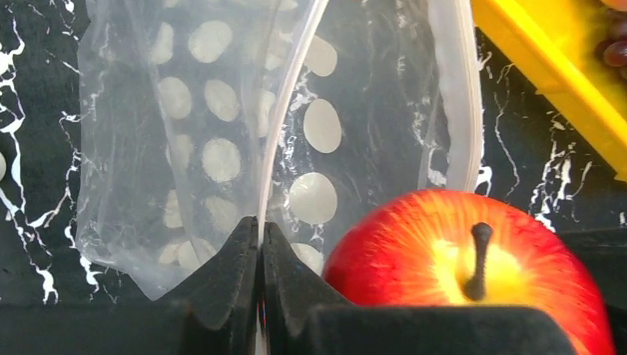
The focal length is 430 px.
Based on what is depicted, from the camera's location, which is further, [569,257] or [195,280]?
[569,257]

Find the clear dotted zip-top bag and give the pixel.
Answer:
[189,105]

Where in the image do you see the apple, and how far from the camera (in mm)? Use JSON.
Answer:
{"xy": [469, 275], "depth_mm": 113}

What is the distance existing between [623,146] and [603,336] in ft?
1.047

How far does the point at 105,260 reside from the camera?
0.329 m

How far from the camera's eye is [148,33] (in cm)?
30.7

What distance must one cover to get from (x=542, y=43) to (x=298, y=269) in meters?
0.312

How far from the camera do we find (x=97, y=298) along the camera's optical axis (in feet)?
1.093

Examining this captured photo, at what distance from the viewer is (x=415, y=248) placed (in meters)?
0.116

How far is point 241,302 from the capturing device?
0.080 metres

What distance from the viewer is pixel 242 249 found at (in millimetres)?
112

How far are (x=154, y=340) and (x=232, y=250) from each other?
3.12 inches

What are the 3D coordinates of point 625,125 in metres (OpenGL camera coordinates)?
(0.241, 0.040, -0.360)

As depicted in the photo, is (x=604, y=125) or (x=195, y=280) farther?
(x=604, y=125)

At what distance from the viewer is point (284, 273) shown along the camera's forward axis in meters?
0.095

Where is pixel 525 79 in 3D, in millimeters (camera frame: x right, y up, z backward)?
(189, 88, -408)

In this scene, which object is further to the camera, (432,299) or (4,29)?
(4,29)

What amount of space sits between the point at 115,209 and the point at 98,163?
0.038 metres

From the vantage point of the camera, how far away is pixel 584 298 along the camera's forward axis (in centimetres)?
11.4
